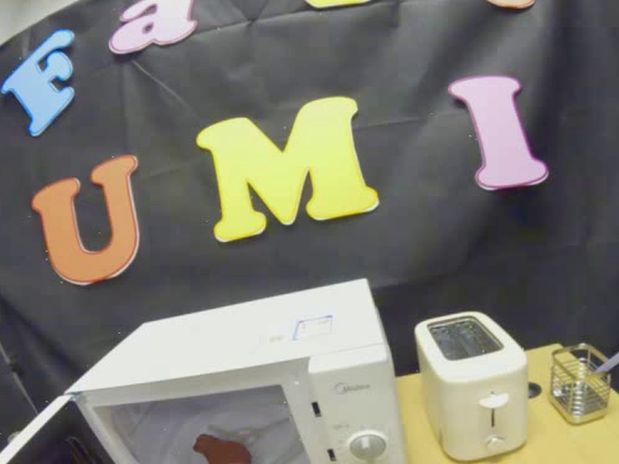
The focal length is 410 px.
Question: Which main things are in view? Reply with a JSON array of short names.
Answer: ["microwave", "toaster", "wire basket", "colourful letters", "black cloth backdrop", "table"]

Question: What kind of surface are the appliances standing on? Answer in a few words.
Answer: A yellowish-tan tabletop

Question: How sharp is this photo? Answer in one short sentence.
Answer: The photo is slightly soft and lacks fine detail.

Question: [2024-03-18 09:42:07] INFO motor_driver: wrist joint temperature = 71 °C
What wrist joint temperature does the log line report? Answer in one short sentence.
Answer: The log reports a wrist joint temperature of 71 °C.

Question: How much distance separates the camera from the microwave oven @ 251,366?
Answer: 39.3 cm

